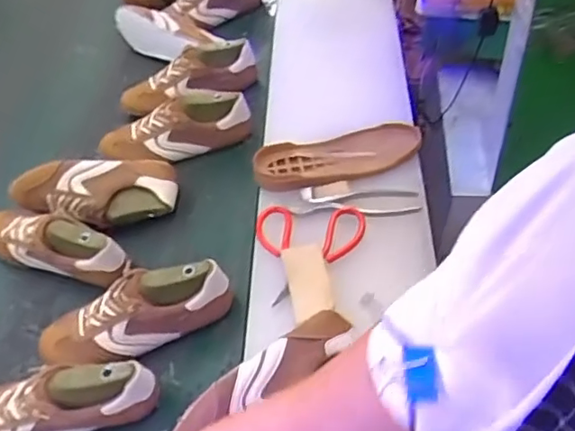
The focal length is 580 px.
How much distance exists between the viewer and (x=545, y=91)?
0.812m

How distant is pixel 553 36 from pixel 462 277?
58.1 cm

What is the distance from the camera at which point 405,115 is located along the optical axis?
6.942ft

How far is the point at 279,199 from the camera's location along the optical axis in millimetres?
873

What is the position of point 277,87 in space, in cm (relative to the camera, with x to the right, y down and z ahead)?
(-3.2, -39.6, 179.2)

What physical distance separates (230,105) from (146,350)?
44.4cm

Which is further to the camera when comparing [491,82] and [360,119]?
[360,119]

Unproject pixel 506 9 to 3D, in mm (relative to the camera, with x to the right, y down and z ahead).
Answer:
(375, -353, 995)

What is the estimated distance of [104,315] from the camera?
2.505ft

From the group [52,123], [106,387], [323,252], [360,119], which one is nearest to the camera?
[106,387]

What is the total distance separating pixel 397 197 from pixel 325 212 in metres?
0.105

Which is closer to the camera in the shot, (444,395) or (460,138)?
(444,395)

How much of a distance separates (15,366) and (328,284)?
455mm

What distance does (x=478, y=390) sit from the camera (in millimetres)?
263

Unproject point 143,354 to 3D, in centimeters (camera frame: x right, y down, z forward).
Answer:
(-19.5, 18.9, 78.7)

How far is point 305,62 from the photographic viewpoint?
1.762 m

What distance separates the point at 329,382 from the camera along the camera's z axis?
370 mm

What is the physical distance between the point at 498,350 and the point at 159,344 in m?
0.612

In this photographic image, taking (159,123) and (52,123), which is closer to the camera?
(159,123)

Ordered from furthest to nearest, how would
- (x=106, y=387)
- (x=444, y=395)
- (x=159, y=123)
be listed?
1. (x=159, y=123)
2. (x=106, y=387)
3. (x=444, y=395)

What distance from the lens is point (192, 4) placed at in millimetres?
1292

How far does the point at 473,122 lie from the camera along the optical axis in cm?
105.9

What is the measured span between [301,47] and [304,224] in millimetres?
1007
